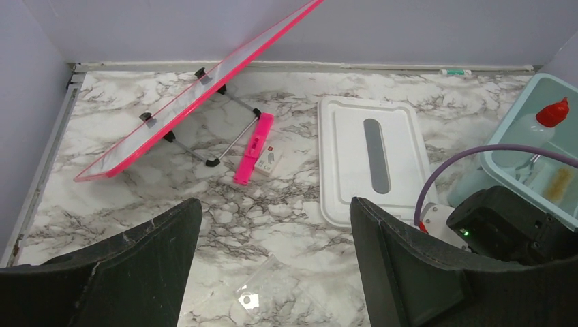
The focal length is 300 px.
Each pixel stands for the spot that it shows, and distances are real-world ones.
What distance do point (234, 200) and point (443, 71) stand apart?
2.001ft

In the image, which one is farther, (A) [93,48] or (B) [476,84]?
(B) [476,84]

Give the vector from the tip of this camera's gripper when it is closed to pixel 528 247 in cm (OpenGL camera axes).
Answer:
(22.3, -5.5, -11.6)

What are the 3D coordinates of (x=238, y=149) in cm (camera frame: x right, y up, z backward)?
(-9.9, 3.3, -55.2)

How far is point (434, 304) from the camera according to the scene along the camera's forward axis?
6.7 cm

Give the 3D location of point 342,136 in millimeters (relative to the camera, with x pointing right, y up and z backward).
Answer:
(99, 59, -575)

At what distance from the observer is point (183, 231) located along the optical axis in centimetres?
12.2

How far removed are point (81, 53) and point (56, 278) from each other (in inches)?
29.39

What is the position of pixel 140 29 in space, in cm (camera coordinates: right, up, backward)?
(-30.7, 28.0, -59.4)

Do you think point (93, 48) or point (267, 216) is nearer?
point (267, 216)

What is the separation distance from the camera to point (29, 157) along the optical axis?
20.17 inches

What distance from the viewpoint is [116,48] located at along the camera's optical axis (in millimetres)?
624

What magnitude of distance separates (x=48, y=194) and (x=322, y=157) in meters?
0.461

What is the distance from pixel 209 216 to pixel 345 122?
317 millimetres

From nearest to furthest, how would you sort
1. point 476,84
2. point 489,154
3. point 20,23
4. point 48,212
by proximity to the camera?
1. point 489,154
2. point 48,212
3. point 20,23
4. point 476,84

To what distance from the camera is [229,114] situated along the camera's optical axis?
59.4 centimetres

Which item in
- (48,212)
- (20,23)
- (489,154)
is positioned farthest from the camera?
(20,23)

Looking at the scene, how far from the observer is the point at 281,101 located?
624 mm

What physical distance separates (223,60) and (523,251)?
0.626m

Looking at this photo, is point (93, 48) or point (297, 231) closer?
point (297, 231)

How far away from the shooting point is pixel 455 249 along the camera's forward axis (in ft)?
0.270

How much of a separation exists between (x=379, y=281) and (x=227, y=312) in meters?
0.367

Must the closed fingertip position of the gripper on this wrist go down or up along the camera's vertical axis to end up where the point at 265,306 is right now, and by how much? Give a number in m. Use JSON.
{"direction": "down", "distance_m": 0.180}

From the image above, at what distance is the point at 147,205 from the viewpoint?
47.9 centimetres

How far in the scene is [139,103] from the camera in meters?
0.585

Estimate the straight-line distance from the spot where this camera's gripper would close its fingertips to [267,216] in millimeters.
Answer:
348

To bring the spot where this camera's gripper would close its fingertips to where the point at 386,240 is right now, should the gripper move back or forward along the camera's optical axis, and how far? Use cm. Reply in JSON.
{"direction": "back", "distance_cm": 5.1}
